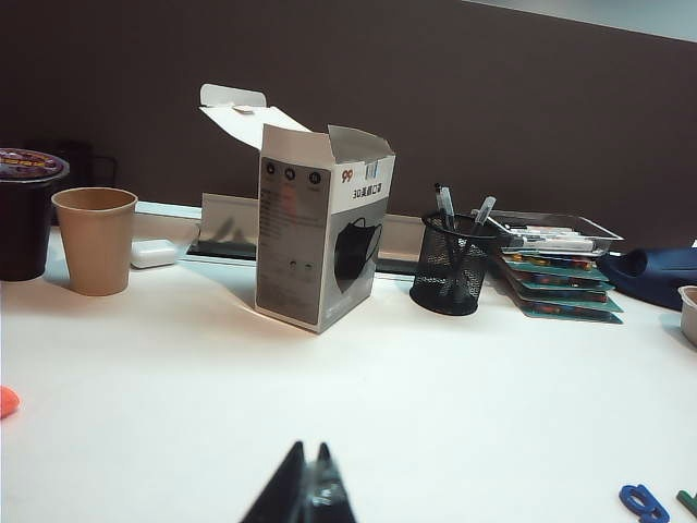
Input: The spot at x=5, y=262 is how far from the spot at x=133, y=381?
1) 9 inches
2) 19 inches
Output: 1
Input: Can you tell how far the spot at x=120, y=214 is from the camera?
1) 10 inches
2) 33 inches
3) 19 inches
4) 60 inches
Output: 3
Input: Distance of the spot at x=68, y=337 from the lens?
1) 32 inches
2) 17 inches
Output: 2
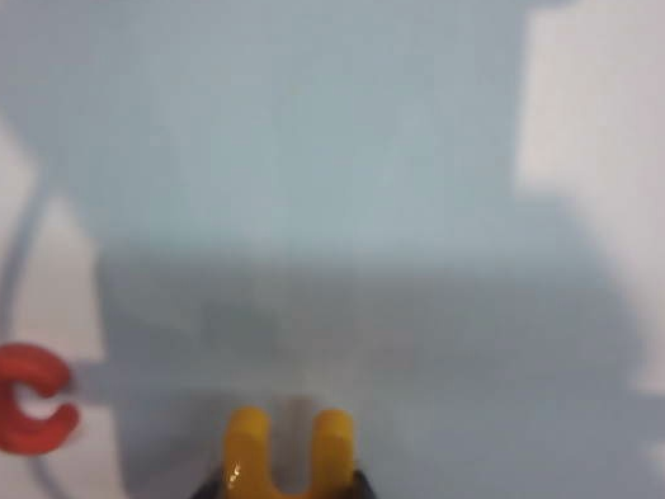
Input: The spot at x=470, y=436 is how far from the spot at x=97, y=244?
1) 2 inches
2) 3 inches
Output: 2
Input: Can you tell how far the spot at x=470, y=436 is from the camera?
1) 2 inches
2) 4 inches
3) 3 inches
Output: 2
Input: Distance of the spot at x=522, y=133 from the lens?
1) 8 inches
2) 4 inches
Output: 2
